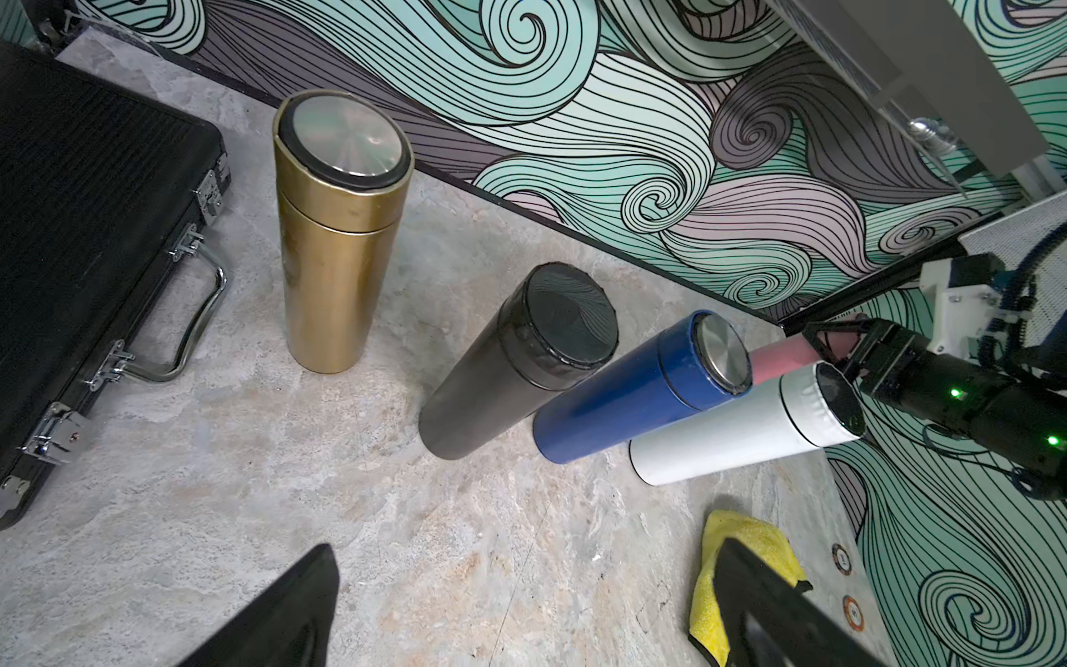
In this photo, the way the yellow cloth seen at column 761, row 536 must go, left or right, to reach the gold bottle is left.
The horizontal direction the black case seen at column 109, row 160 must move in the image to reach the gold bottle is right.
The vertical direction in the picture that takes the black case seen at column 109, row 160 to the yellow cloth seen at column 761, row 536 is down.
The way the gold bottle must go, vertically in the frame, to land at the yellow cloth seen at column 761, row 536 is down.
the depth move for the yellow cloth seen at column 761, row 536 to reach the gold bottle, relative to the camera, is closer
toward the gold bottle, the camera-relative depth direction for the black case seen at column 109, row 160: closer
